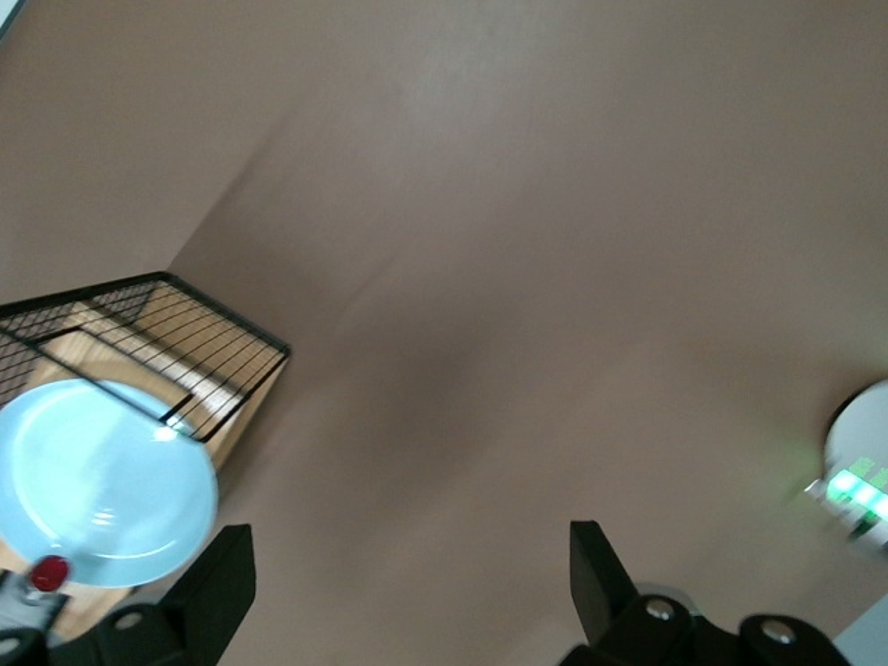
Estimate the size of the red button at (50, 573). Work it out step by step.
True span ≈ 2.8 cm
Edge pixels: (38, 561), (62, 585)
Apparent span = √((62 - 38)² + (585 - 561)²) = 34 px
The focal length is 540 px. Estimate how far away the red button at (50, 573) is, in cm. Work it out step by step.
Distance from the camera = focal length × true span / apparent span = 540 × 2.8 / 34 = 44.5 cm
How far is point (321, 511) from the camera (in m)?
0.64
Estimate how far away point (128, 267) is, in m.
0.56
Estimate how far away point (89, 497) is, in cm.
44.9
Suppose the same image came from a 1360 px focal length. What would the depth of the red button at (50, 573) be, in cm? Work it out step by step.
Distance from the camera = focal length × true span / apparent span = 1360 × 2.8 / 34 = 112.0 cm
